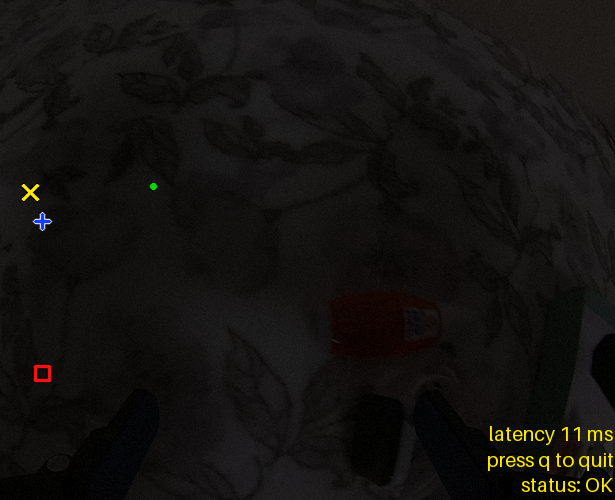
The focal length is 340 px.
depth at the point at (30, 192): 13.9 cm
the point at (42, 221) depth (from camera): 13.6 cm
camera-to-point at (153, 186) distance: 15.1 cm
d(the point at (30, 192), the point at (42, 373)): 10.0 cm
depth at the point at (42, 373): 11.4 cm
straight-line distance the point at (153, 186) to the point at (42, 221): 6.6 cm
